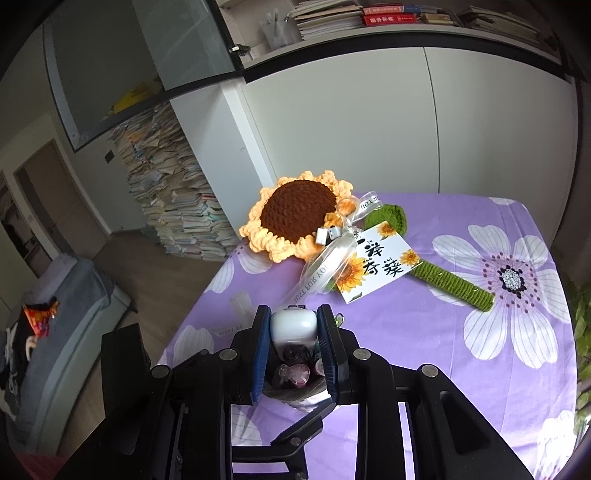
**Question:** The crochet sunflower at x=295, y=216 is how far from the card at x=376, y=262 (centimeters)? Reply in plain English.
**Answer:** I get 13.8 centimeters.

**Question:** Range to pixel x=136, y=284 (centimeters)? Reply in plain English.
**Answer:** It's 146.1 centimeters away.

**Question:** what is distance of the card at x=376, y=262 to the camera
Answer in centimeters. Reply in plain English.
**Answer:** Roughly 27.1 centimeters from the viewpoint.

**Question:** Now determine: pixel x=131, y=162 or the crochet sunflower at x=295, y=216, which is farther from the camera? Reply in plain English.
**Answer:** It would be pixel x=131, y=162.

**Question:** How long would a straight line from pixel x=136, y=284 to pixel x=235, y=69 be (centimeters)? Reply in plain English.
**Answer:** Close to 163.7 centimeters.

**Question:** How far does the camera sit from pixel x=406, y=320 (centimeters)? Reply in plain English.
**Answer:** I'd say 23.0 centimeters.

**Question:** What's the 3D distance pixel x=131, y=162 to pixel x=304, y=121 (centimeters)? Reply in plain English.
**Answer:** My estimate is 109.6 centimeters.

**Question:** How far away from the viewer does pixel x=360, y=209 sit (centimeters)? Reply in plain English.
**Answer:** Looks like 32.6 centimeters.

